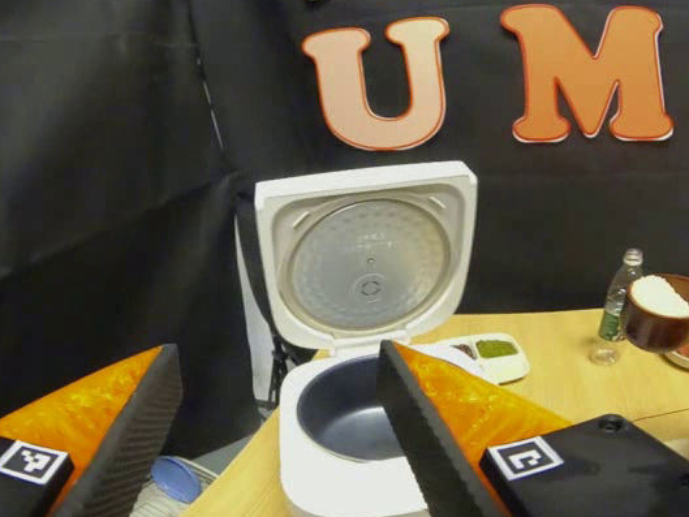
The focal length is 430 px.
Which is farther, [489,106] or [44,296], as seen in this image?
[489,106]

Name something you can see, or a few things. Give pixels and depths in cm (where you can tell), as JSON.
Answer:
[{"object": "white rice cooker", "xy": [352, 479], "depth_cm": 31.5}, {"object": "wooden spoon", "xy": [663, 328]}, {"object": "small divided dish", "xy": [486, 352], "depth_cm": 70.6}]

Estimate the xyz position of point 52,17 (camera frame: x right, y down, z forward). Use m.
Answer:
(-0.509, -0.468, 0.480)

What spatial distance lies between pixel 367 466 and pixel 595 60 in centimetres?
82.5

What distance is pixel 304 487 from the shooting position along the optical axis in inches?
12.07

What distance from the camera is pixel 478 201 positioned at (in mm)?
834

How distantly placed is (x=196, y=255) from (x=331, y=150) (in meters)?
0.443

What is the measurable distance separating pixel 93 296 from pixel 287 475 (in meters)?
0.532

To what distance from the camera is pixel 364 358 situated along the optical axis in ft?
1.675

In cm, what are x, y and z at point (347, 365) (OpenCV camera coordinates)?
(0.7, 15.1, 50.3)

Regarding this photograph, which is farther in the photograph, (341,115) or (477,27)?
(341,115)

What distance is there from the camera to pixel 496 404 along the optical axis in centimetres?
10.9

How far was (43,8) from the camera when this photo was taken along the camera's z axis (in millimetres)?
454

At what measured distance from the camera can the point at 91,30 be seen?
580 millimetres

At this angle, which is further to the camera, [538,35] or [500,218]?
[500,218]

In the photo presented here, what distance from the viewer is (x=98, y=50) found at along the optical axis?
60.1cm

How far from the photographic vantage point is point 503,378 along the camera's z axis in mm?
622

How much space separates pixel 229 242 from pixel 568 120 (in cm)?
92.4
